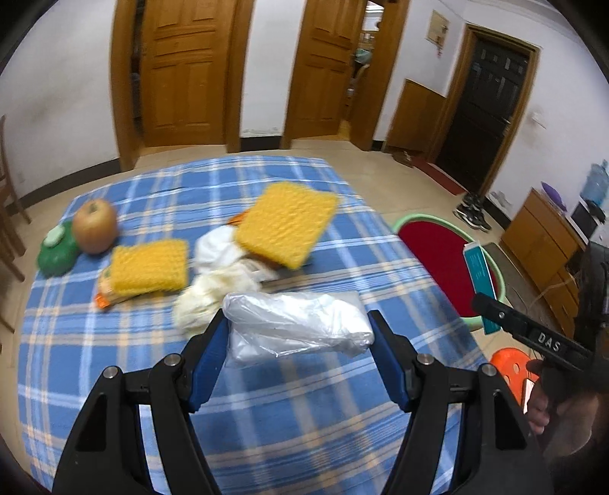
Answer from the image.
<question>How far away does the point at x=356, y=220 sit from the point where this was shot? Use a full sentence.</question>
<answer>Looking through the camera, the point at x=356, y=220 is about 33.9 cm away.</answer>
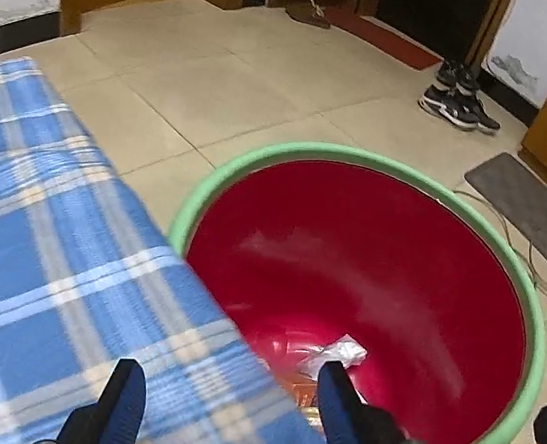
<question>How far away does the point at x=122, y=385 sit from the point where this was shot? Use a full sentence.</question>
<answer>Looking through the camera, the point at x=122, y=385 is about 10.0 cm away.</answer>
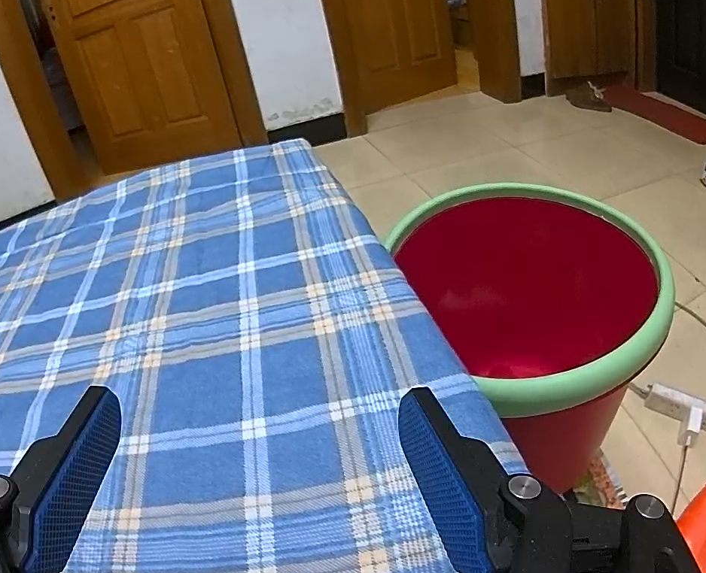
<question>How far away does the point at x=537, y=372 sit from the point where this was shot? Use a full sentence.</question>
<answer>Looking through the camera, the point at x=537, y=372 is about 51.0 cm away.</answer>
